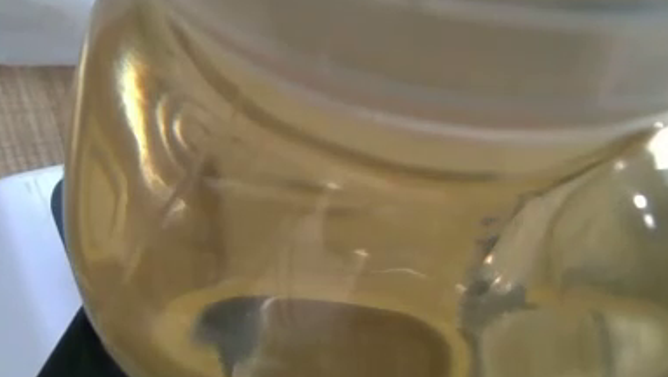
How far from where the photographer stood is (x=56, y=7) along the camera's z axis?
0.562ft

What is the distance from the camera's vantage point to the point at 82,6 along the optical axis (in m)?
0.174

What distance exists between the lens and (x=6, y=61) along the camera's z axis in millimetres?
198

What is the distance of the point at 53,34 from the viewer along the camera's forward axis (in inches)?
7.32

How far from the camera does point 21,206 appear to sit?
0.491 feet

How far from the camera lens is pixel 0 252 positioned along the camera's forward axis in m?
0.150
